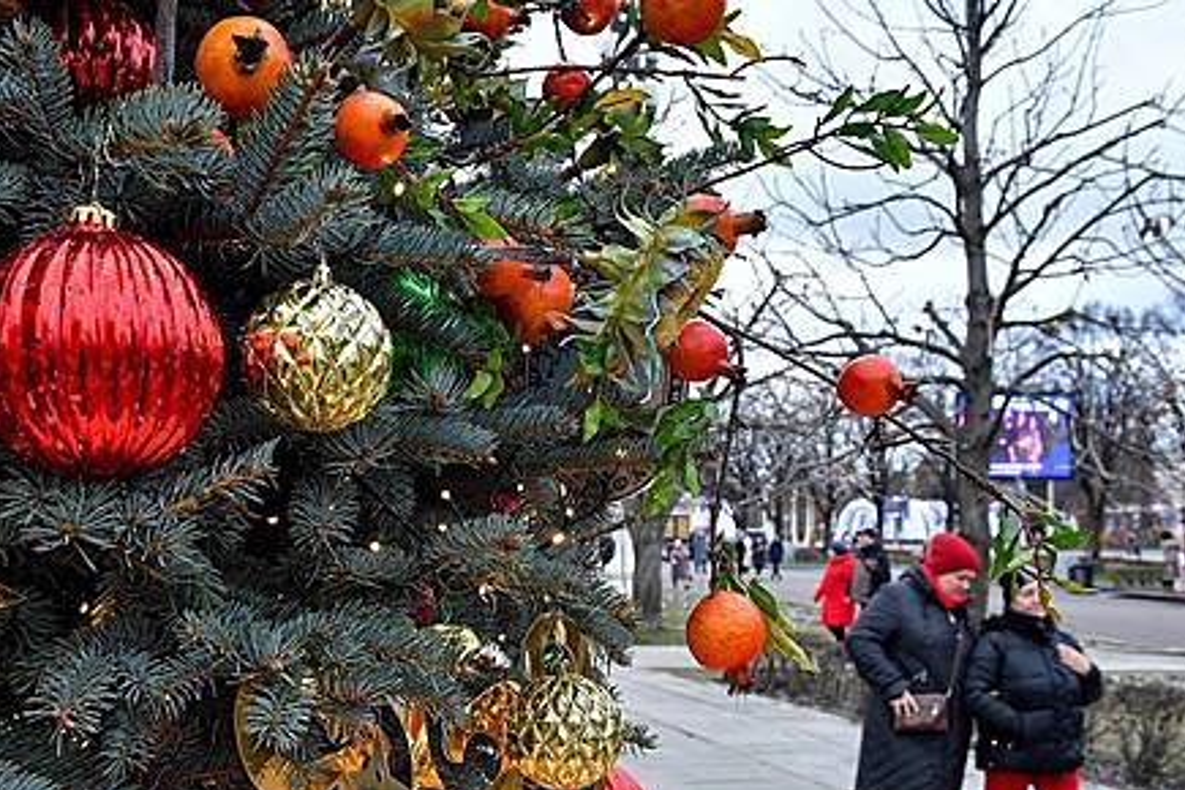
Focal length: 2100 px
**Tell me: the point at (x=107, y=469) or the point at (x=562, y=674), which is nearer the camera? Answer in a sentence.**
For the point at (x=107, y=469) versus the point at (x=562, y=674), closer to the camera is the point at (x=107, y=469).

**What is the depth value of the large red bauble located at (x=93, y=352)? [m] Answer in a sentence.**
The large red bauble located at (x=93, y=352) lies at roughly 1.2 m from the camera.

**Guess how far the gold pinecone ornament located at (x=317, y=355) is from the lens. [m] Answer in a sentence.**
By my estimate, the gold pinecone ornament located at (x=317, y=355) is 1.3 m from the camera.

**Find the distance between the point at (x=170, y=347) and the camera. [m] Answer in a sentence.**
The estimated depth of the point at (x=170, y=347) from the camera is 1.2 m.

**Let me know the depth of the point at (x=140, y=546). [m] Answer in a sentence.**
From the lens, the point at (x=140, y=546) is about 1.2 m away.

